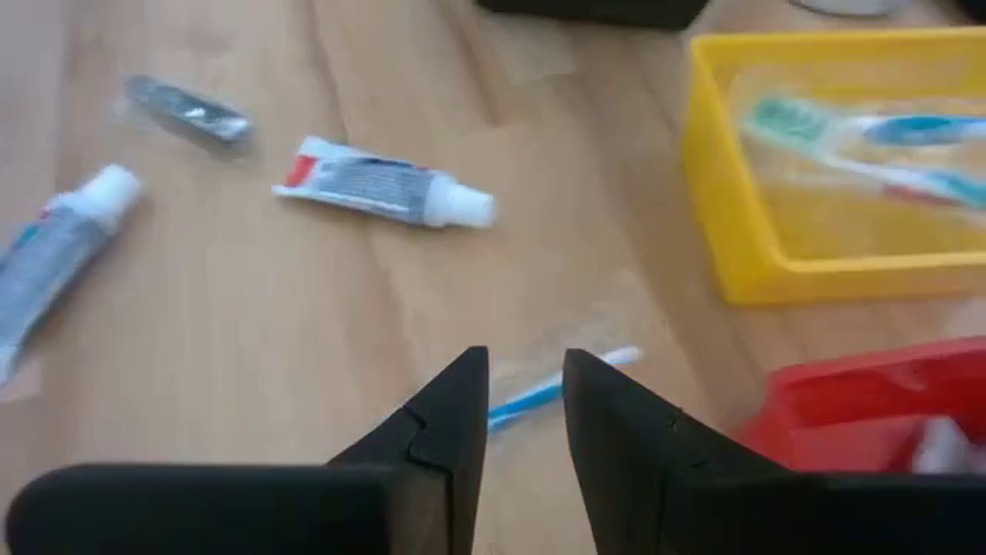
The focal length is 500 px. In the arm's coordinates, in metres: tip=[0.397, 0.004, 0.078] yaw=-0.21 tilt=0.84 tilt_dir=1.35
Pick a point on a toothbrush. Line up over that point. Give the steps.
Toothbrush: pixel (539, 392)
Going straight down, the gripper lands at: (514, 439)
Error right in the image ≈ 0.010 m
Error up in the image ≈ 0.016 m
Image right, in the arm's axes = (cos(yaw), sin(yaw)) = (cos(-0.21), sin(-0.21)) = (0.978, -0.208)
Image up, in the arm's axes = (-sin(yaw), cos(yaw)) = (0.208, 0.978)
Move = error right * image right + error up * image up = 0.010 * (0.978, -0.208) + 0.016 * (0.208, 0.978) = (0.013, 0.014) m
New position = tip + move = (0.397, 0.004) + (0.013, 0.014) = (0.410, 0.018) m
Distance to move = sqrt(0.013^2 + 0.014^2) = 0.019 m
Lined up before the move (within 0.02 m)? 0.019 < 0.02, so yes
